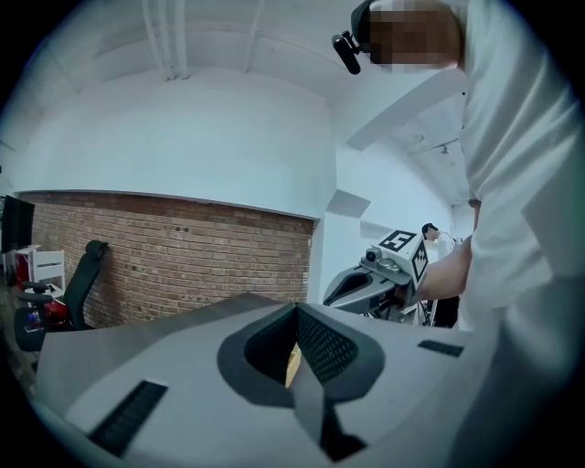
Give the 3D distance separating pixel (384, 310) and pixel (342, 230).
The distance is about 40.9 inches.
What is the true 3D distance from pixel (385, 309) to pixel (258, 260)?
Just about 39.9 inches.
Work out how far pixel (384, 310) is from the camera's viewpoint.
Approximately 7.1 inches.
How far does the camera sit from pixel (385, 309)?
Looks like 7.1 inches.
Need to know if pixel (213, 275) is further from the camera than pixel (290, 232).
nope
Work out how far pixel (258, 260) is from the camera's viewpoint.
Pixel (258, 260) sits about 43.1 inches away.
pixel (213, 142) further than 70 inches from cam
nope
